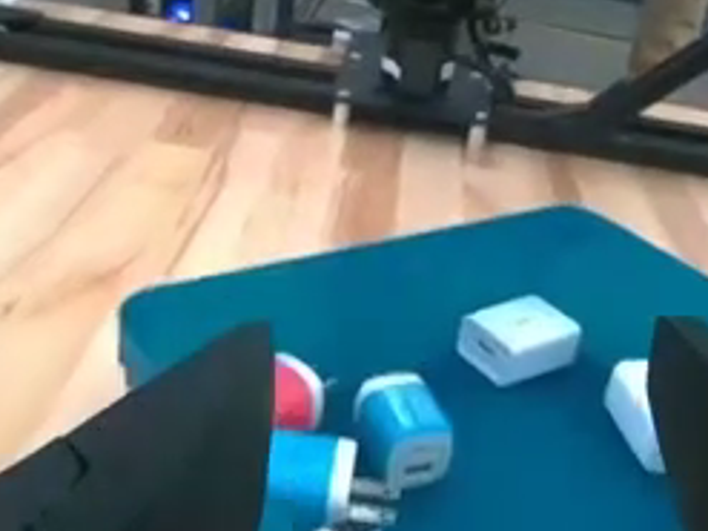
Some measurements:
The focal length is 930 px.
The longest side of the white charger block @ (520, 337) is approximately 56 mm.
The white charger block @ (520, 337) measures 38 mm across.
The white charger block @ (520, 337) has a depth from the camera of 437 mm.
